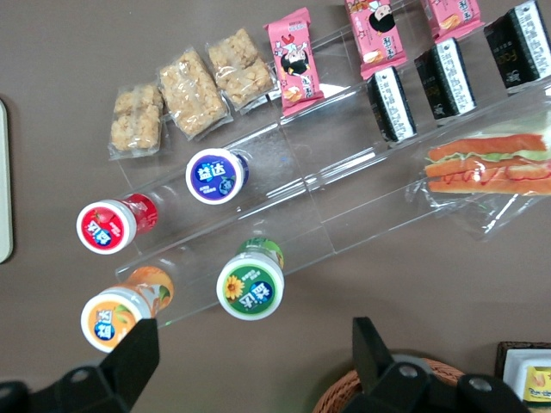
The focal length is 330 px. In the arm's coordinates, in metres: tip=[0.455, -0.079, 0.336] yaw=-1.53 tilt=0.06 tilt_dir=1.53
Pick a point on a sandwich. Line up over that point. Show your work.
Sandwich: pixel (510, 163)
Where the gripper would land: (287, 215)
Offset right in the picture ≈ 0.181 m
Offset up in the picture ≈ 0.071 m
Picture right, in the arm's axes = (cos(yaw), sin(yaw)) = (cos(-1.53), sin(-1.53)) = (0.041, -0.999)
Picture up, in the arm's axes = (-sin(yaw), cos(yaw)) = (0.999, 0.041)
Move = offset right × picture right + offset up × picture up = 0.181 × (0.041, -0.999) + 0.071 × (0.999, 0.041) = (0.078, -0.178) m
Target = tip + move = (0.455, -0.079) + (0.078, -0.178) = (0.533, -0.257) m
Length of the move = √(0.078² + (-0.178)²) = 0.194 m
Lined up already (within 0.02 m)? 0.194 ≥ 0.02, so no
